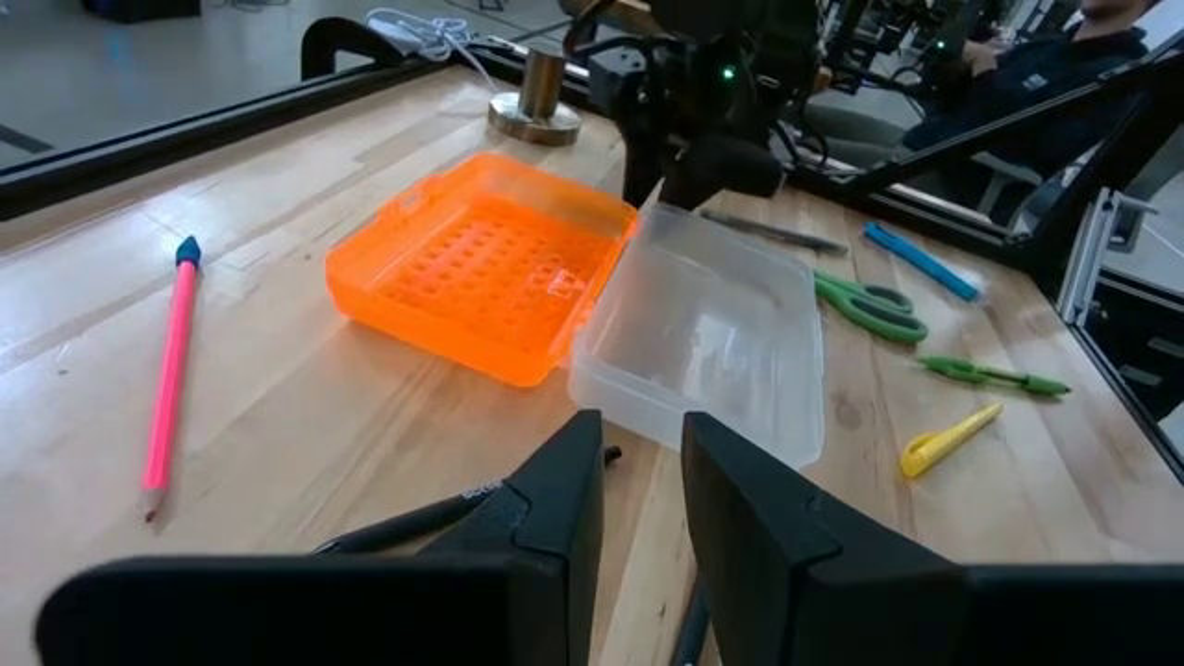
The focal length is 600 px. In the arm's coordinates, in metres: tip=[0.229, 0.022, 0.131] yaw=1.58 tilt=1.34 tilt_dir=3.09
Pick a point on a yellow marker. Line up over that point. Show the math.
Yellow marker: at (931, 446)
Going straight down, the gripper lands: below the picture
Gap right in the picture: about 0.230 m
Gap up in the picture: about 0.183 m
Picture right, in the arm's axes = (cos(yaw), sin(yaw)) = (cos(1.58), sin(1.58)) = (-0.009, 1.000)
Picture up, in the arm's axes = (-sin(yaw), cos(yaw)) = (-1.000, -0.009)
Move = gap right * picture right + gap up * picture up = 0.230 * (-0.009, 1.000) + 0.183 * (-1.000, -0.009) = (-0.185, 0.228) m
New position = tip + move = (0.229, 0.022) + (-0.185, 0.228) = (0.044, 0.250) m
Length of the move = sqrt((-0.185)^2 + 0.228^2) = 0.294 m
Lined up before moving (within 0.02 m)? 0.294 >= 0.02, so no
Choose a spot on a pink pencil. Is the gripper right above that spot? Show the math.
Pink pencil: at (154, 483)
Going straight down, the gripper lands: below the picture
Gap right in the picture: about -0.145 m
Gap up in the picture: about 0.070 m
Picture right, in the arm's axes = (cos(yaw), sin(yaw)) = (cos(1.58), sin(1.58)) = (-0.009, 1.000)
Picture up, in the arm's axes = (-sin(yaw), cos(yaw)) = (-1.000, -0.009)
Move = gap right * picture right + gap up * picture up = -0.145 * (-0.009, 1.000) + 0.070 * (-1.000, -0.009) = (-0.069, -0.146) m
New position = tip + move = (0.229, 0.022) + (-0.069, -0.146) = (0.160, -0.124) m
Length of the move = sqrt((-0.069)^2 + (-0.146)^2) = 0.161 m
Lined up (within 0.02 m)? 0.161 >= 0.02, so no
